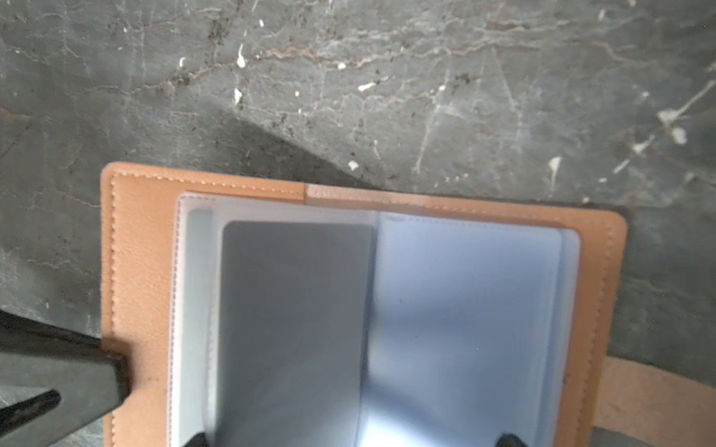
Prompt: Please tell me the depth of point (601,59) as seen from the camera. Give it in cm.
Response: I'd estimate 10.7 cm.

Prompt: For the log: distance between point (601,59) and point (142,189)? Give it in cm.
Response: About 14.5 cm apart.

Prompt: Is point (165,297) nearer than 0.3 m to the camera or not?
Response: Yep.

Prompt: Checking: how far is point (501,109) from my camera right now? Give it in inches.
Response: About 4.5 in from the camera.

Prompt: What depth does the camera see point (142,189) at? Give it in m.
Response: It's 0.111 m away.

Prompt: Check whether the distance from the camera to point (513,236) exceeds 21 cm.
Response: Nope.

